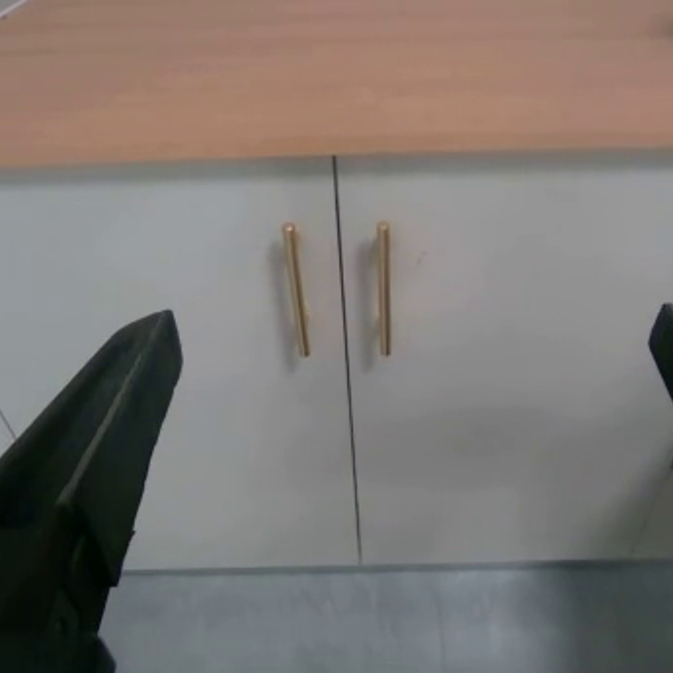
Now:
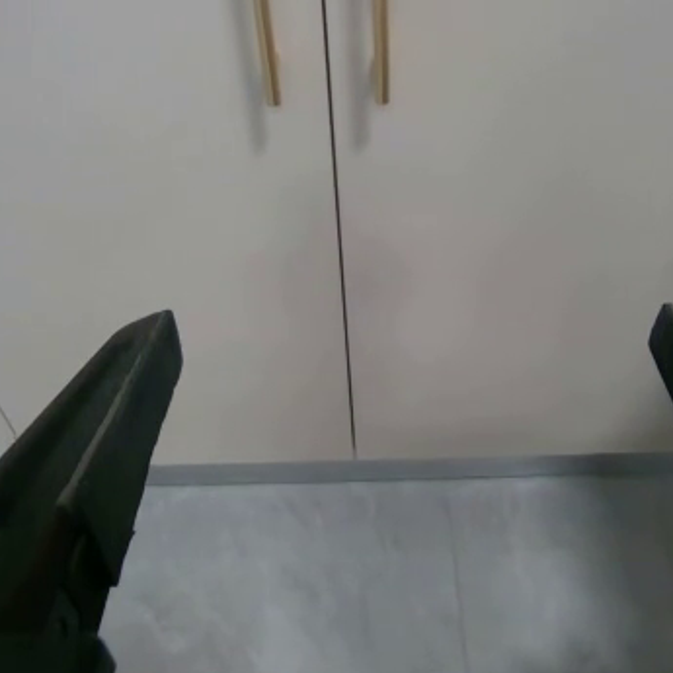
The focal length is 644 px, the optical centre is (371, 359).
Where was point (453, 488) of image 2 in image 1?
[443, 580]
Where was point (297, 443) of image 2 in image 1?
[312, 553]
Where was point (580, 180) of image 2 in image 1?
[540, 389]
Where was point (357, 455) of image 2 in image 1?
[362, 560]
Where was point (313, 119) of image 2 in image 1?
[332, 354]
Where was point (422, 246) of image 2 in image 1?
[416, 429]
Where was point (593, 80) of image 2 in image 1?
[547, 332]
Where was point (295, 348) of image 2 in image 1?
[313, 491]
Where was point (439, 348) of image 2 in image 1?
[430, 491]
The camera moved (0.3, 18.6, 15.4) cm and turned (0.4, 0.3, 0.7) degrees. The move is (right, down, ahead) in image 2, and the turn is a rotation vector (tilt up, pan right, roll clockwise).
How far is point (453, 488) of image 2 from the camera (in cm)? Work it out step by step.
Match in image 1: (443, 580)
Lens distortion: small
Without the rotation = (443, 580) rotated by (-0.4, -0.3, -0.7) degrees = (442, 584)
Disparity in y = 584 − 488 = 96 px
Pixels from centre = 584 − 359 = 225 px
Depth = (focal length × move down − pixels from centre × move ahead) / disparity = (644 × 18.6 − 225 × 15.4) / 96 = (11978.4 − 3465) / 96 = 8513.4 / 96 = 88.7 cm
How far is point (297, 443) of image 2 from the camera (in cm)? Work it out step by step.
Match in image 1: (312, 553)
Lens distortion: small
Without the rotation = (312, 553) rotated by (-0.4, -0.3, -0.7) degrees = (311, 559)
Disparity in y = 559 − 443 = 116 px
Pixels from centre = 559 − 359 = 200 px
Depth = (focal length × move down − pixels from centre × move ahead) / disparity = (644 × 18.6 − 200 × 15.4) / 116 = (11978.4 − 3080) / 116 = 8898.4 / 116 = 76.7 cm
